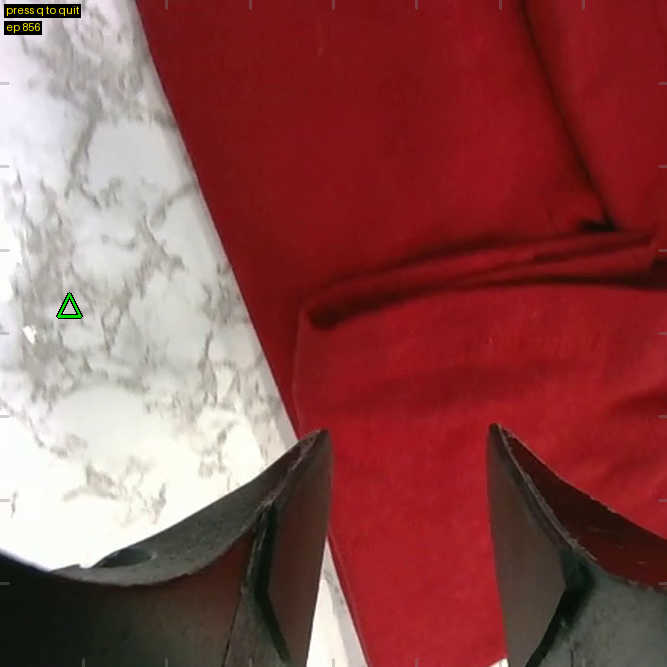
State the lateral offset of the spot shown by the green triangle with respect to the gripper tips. left: 8.5 cm
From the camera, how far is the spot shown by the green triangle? approximately 15.0 cm
